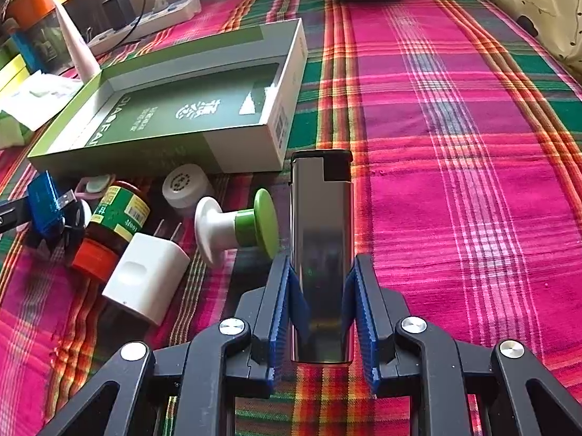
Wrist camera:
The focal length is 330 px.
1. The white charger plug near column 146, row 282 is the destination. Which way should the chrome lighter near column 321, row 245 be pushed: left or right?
left
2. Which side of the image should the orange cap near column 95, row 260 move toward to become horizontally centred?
right
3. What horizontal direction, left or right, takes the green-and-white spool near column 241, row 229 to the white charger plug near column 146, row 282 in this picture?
left
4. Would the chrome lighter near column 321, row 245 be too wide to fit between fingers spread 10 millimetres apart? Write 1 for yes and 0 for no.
1
